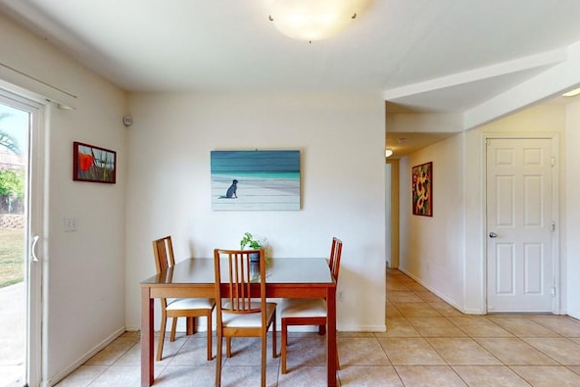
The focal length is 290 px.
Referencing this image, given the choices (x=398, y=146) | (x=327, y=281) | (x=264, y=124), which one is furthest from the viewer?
(x=398, y=146)

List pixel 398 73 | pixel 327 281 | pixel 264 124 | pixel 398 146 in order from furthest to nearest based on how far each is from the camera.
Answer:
1. pixel 398 146
2. pixel 264 124
3. pixel 398 73
4. pixel 327 281

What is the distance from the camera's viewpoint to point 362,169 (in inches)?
116

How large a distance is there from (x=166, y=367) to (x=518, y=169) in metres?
4.17

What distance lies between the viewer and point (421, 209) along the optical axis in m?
4.56

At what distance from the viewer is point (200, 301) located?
7.87 ft

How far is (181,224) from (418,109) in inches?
114

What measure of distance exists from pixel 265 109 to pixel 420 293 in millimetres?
3317

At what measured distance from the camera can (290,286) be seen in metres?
2.08

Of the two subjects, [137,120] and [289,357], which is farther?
[137,120]

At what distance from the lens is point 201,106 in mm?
3023

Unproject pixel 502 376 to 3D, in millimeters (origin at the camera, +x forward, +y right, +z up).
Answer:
(2086, 1575, -1361)

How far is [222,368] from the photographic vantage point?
2255 millimetres

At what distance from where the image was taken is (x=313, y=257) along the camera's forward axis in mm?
2930

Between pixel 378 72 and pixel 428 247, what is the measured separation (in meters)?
2.95

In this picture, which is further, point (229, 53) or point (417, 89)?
point (417, 89)

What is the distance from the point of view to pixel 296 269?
8.01 ft

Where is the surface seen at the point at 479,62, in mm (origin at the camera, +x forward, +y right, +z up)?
(2290, 1514, 1046)

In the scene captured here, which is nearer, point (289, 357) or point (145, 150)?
point (289, 357)

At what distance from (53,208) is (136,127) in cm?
120

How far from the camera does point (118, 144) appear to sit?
288cm

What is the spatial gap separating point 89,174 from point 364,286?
272cm

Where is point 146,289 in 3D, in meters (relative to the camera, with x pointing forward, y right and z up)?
(2.10, -1.04, -0.70)
